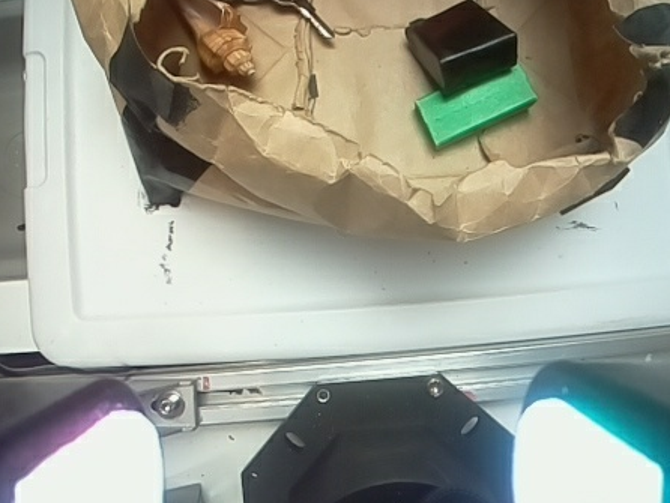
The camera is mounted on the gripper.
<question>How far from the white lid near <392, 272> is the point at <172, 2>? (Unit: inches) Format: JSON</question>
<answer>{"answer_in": 8.1}</answer>
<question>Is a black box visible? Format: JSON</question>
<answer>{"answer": true}</answer>
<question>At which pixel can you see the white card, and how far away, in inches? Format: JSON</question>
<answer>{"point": null, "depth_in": null}</answer>
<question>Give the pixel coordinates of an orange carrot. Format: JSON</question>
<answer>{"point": null}</answer>
